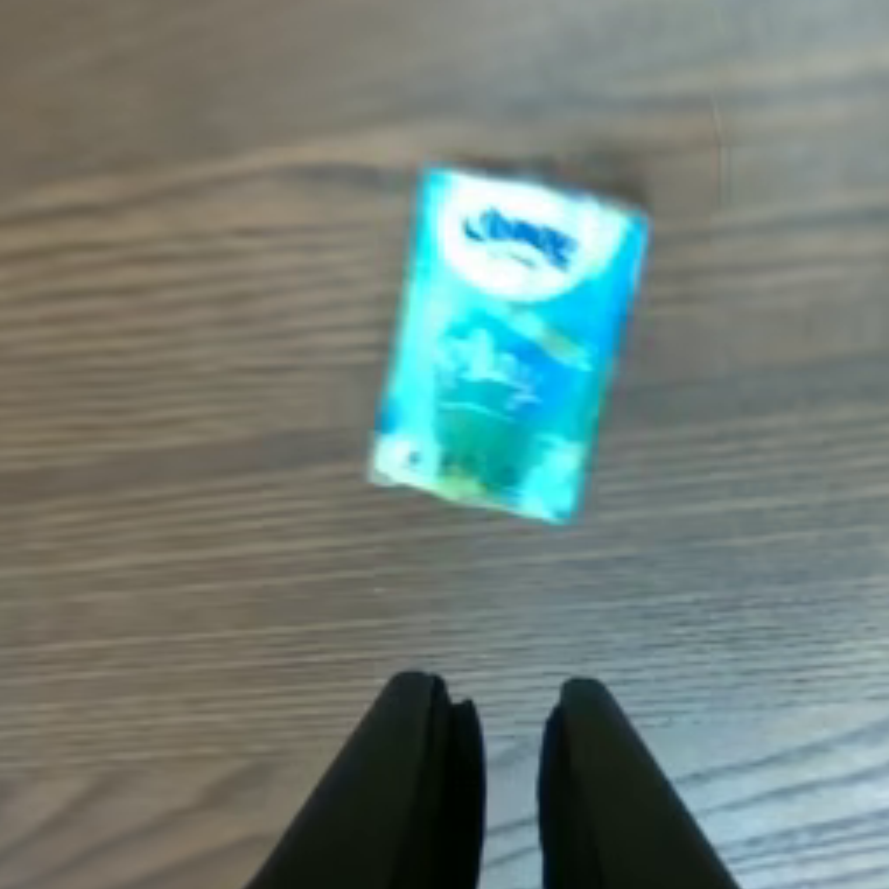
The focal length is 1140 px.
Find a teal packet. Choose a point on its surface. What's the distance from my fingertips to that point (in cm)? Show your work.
Where the fingertips would meet: at (477, 734), depth ≈ 9.5 cm
Teal packet: at (530, 246), depth ≈ 25.1 cm
Forward = object depth - fingertip depth = 25.1 - 9.5 = 15.6 cm
Right of the fingertips ≈ 1.0 cm
Down from the fingertips ≈ -5.2 cm
Straight-line distance = √(forward² + right² + down²) = √(15.6² + 1.0² + (-5.2)²) = 16.5 cm
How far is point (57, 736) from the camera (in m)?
0.322
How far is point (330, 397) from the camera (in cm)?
29.2
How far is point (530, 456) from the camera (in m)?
0.259
